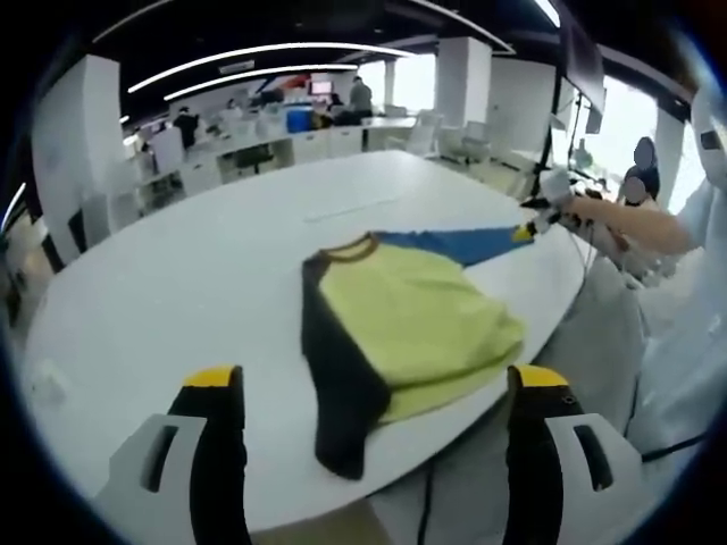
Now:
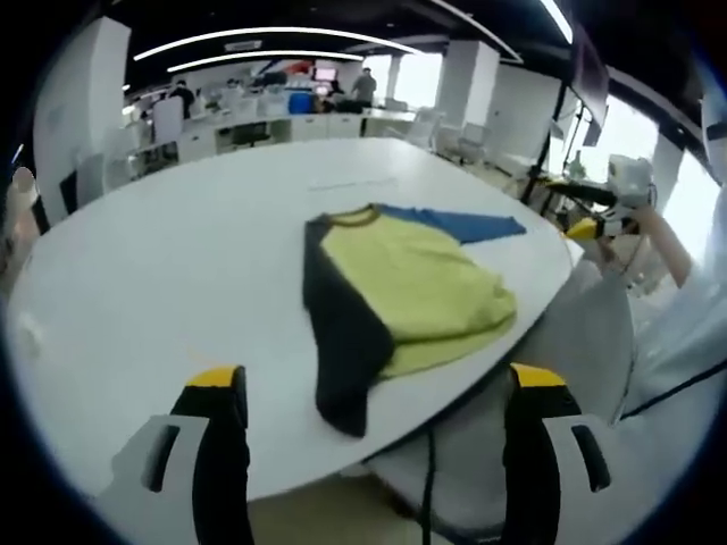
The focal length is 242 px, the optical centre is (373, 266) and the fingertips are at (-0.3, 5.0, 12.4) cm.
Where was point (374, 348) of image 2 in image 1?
[369, 397]
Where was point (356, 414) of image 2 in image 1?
[353, 460]
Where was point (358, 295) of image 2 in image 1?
[354, 342]
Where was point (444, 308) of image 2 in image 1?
[444, 346]
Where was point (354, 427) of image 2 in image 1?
[351, 471]
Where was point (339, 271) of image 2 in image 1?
[336, 316]
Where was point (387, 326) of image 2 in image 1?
[384, 373]
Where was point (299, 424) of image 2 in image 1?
[299, 466]
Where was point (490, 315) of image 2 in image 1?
[493, 348]
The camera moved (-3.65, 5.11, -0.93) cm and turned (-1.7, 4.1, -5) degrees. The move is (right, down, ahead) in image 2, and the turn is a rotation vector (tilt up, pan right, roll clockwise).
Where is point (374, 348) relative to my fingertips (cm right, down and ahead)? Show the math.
Match in image 1: (369, 397)
Lens distortion: too large to triangulate
Depth by eye ≈ 26.6 cm
Right of the camera ≈ 0.1 cm
Down from the camera ≈ 9.4 cm
Offset = (right, down, depth) - fingertips = (0.1, 9.4, 26.6) - (-0.3, 5.0, 12.4) = (0.4, 4.4, 14.2) cm
Between the fingers? no
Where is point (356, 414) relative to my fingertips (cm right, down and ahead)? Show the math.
Match in image 1: (353, 460)
Lens distortion: too large to triangulate
Depth by eye ≈ 21.6 cm
Right of the camera ≈ -1.8 cm
Down from the camera ≈ 15.5 cm
Offset = (right, down, depth) - fingertips = (-1.8, 15.5, 21.6) - (-0.3, 5.0, 12.4) = (-1.5, 10.5, 9.2) cm
Between the fingers? no
